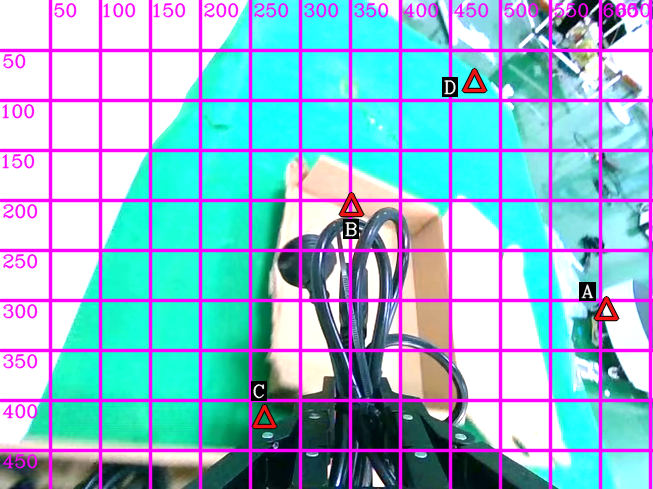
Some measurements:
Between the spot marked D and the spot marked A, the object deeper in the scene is the spot marked A.
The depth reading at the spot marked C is 33.8 cm.
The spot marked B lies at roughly 48.9 cm from the camera.
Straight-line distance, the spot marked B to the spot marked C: 26.0 cm.
